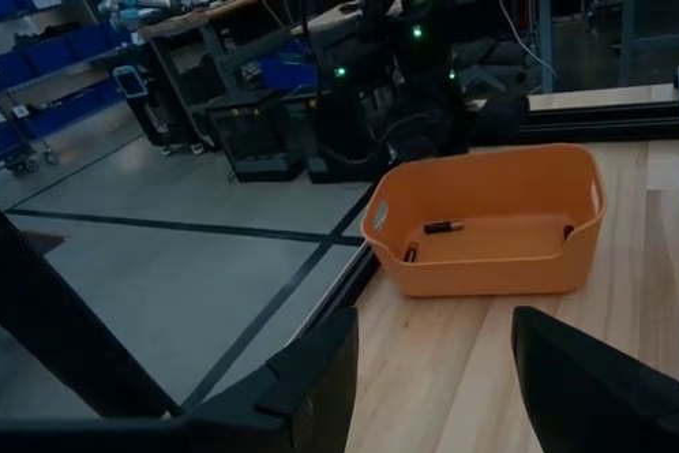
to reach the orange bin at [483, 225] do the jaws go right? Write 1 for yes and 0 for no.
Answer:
1
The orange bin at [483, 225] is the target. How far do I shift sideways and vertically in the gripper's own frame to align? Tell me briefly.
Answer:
Move 3.4 inches right and 3.2 inches down.
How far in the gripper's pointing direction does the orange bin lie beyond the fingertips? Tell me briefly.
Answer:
I'd say 13.9 inches.
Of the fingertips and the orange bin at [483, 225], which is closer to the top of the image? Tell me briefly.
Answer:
The orange bin at [483, 225] is nearer the top of the image than the fingertips.
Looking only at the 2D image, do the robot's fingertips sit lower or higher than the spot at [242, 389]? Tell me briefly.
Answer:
In the 2D image, the robot's fingertips appear higher than the spot at [242, 389].
